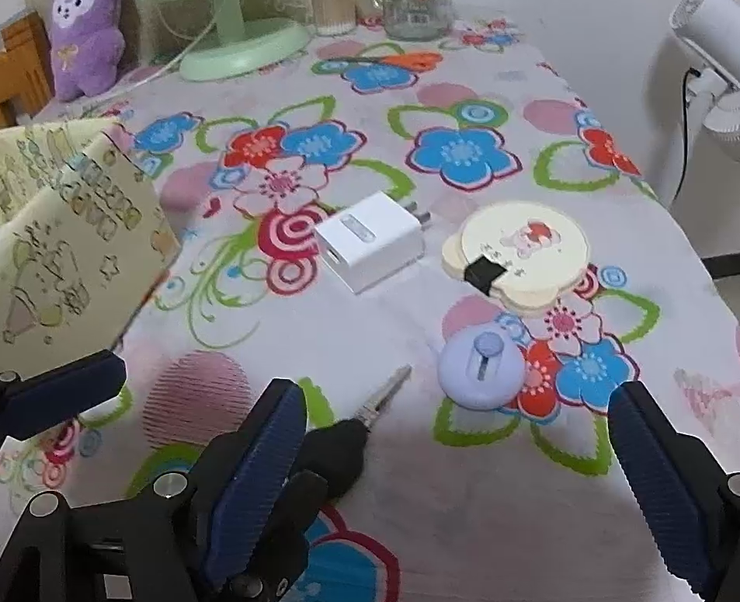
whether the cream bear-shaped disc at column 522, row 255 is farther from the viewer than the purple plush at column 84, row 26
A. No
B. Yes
A.
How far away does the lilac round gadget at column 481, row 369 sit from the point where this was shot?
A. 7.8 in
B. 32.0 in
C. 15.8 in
A.
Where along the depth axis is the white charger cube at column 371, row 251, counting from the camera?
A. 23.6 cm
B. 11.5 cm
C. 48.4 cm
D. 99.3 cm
A.
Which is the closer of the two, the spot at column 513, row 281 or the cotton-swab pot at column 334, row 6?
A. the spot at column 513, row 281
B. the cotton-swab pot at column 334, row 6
A.
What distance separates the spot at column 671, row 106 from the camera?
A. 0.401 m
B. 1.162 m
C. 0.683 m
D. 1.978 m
C.
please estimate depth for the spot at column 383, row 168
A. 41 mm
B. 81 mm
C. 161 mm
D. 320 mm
D.
